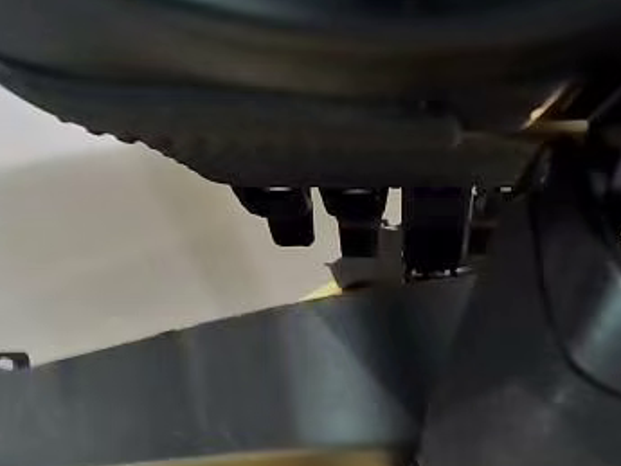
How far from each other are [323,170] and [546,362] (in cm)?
4.1

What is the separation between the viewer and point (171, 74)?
62mm

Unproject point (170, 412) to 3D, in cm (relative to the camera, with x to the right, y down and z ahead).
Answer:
(-2.9, 3.8, 11.9)

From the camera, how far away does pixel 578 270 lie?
56mm

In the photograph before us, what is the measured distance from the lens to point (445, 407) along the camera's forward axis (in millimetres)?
76

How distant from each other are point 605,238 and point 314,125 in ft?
0.113

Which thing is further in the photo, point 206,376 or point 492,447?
point 206,376

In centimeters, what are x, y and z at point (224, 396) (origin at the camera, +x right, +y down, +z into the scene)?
(-1.7, 3.3, 11.2)

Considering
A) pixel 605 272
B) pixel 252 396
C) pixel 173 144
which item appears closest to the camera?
pixel 605 272

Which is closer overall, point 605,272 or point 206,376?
point 605,272

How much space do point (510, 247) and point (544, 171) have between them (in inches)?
0.40

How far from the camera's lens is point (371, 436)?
0.095 m

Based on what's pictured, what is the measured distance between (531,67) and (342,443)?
0.073 meters

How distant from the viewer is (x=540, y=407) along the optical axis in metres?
0.060

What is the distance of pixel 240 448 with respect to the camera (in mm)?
110

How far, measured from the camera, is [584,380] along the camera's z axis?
5.5 centimetres

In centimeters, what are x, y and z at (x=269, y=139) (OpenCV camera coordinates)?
(-0.5, -1.1, 7.0)

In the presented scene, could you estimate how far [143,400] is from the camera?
4.81 inches

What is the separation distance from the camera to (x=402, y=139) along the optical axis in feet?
0.212

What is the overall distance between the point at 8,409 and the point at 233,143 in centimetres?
11.6

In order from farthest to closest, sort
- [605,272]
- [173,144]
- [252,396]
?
[252,396]
[173,144]
[605,272]

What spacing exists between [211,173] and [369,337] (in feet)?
0.125

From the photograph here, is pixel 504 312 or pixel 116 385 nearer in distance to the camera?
pixel 504 312
